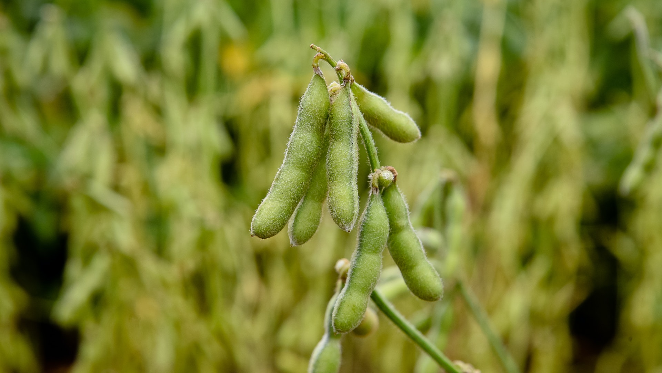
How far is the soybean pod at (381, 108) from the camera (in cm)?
49.1
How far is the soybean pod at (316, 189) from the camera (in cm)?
48.2
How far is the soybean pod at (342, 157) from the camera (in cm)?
47.2
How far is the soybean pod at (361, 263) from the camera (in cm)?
47.3
